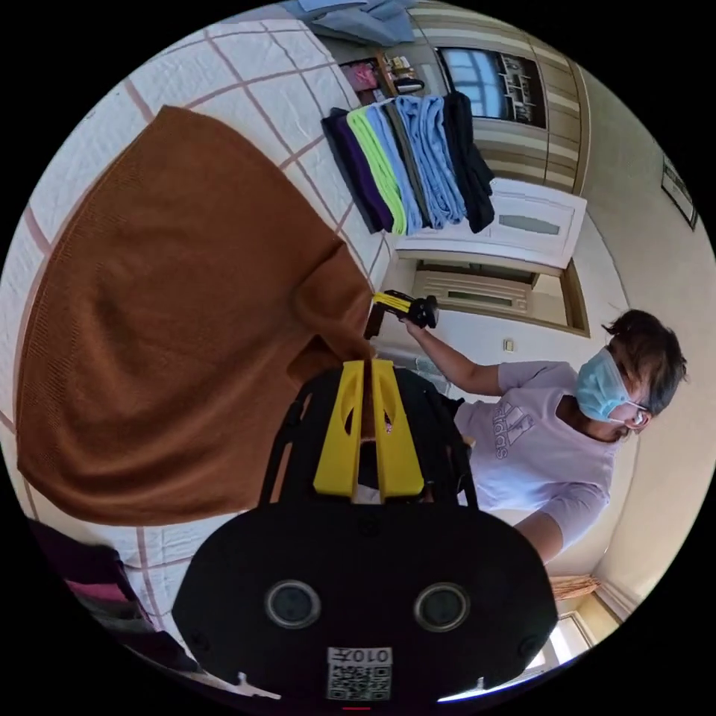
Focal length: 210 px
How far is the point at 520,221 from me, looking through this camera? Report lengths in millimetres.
~1499 mm.

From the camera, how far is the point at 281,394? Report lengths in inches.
~14.1 in.

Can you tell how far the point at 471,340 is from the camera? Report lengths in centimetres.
~162.4 cm.

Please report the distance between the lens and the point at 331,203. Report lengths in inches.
~15.3 in.

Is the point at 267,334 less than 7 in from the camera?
No.

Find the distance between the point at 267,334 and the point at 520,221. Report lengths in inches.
~104.1 in.

